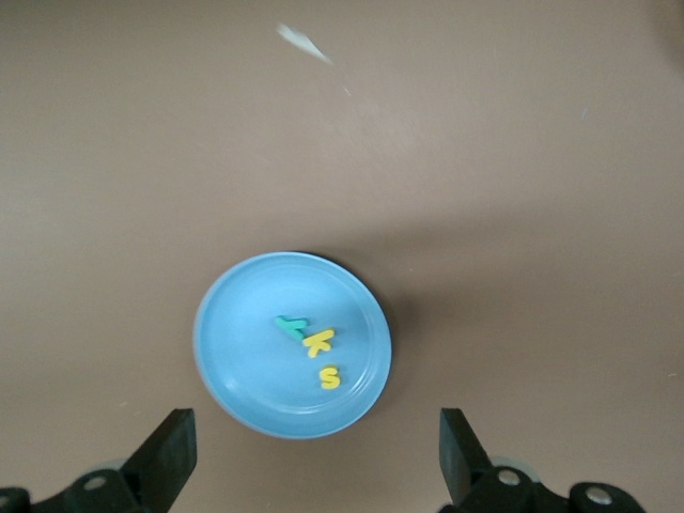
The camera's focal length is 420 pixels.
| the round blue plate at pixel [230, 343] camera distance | 427 millimeters |
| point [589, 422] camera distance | 428 millimeters |
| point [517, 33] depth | 362 millimeters |
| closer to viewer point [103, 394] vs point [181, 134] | point [181, 134] |
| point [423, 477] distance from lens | 454 millimeters |
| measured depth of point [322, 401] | 434 millimeters |
